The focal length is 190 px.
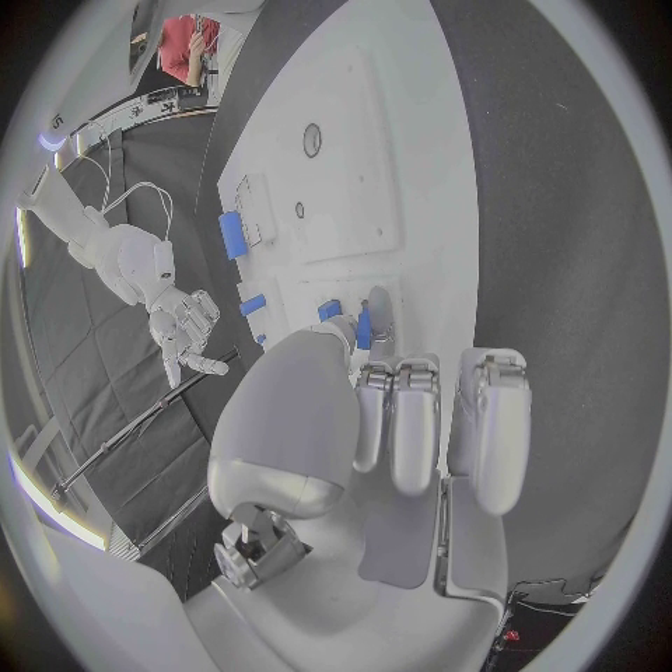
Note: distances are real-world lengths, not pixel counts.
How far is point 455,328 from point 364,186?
0.303ft

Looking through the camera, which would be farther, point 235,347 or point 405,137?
point 235,347

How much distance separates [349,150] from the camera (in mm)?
102

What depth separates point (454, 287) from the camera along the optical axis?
0.100 metres

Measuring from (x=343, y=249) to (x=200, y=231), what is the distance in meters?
0.677

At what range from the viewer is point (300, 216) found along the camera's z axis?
0.157 metres

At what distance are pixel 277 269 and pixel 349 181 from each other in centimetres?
14.8

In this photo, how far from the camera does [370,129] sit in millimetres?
88

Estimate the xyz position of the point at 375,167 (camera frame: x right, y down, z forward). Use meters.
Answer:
(0.023, -0.082, 0.096)

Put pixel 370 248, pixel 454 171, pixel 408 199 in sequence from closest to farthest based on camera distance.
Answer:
pixel 454 171 < pixel 408 199 < pixel 370 248

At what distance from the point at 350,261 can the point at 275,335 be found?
185mm

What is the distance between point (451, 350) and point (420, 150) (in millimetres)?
102

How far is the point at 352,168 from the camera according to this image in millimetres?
106

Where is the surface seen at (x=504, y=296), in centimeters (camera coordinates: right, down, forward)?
(9.6, -1.9, 8.4)

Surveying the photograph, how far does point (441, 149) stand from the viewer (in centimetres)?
7.4

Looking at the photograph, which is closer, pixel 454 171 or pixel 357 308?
pixel 454 171

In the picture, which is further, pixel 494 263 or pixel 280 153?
pixel 280 153

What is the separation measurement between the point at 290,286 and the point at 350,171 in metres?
0.140

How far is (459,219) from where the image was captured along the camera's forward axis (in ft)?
0.273

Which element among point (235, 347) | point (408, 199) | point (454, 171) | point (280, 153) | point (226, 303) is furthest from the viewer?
point (235, 347)

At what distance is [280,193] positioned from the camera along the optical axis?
169 mm

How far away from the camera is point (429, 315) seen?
0.118 metres

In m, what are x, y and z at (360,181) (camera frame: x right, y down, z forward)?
(0.015, -0.080, 0.106)
